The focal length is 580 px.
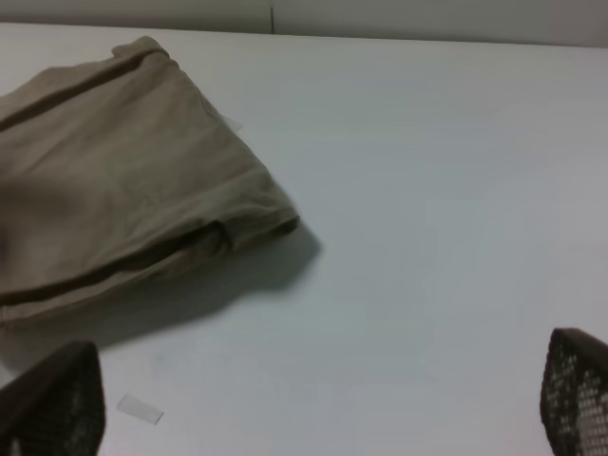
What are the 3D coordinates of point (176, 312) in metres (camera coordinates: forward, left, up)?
(0.438, 0.098, -0.063)

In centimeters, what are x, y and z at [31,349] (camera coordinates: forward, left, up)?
(41.7, 19.6, -8.6)

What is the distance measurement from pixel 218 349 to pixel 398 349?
0.130 meters

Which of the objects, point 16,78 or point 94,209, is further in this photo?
point 16,78

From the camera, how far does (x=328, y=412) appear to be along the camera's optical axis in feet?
1.280

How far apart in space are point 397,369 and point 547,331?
0.388ft

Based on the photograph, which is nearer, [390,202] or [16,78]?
[390,202]

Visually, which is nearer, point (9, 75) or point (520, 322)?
point (520, 322)

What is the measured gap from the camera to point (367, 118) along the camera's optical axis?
0.582m

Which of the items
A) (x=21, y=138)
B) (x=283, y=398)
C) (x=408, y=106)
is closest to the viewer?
(x=283, y=398)

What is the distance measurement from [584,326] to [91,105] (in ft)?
1.458

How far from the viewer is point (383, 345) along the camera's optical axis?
42.2cm

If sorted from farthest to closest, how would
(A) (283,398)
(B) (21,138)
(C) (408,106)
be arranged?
(C) (408,106) > (B) (21,138) > (A) (283,398)

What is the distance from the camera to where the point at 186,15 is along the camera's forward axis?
0.676 m

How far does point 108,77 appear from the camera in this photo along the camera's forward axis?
542mm

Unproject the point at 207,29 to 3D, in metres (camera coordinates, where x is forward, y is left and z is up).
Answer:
(0.689, 0.116, 0.235)

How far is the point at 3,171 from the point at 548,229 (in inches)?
17.82

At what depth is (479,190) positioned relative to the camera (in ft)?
1.709

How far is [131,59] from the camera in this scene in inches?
21.69

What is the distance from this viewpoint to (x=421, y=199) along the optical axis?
20.20 inches

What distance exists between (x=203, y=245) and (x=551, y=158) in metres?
0.341

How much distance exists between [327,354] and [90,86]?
0.328 metres

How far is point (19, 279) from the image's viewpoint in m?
0.401
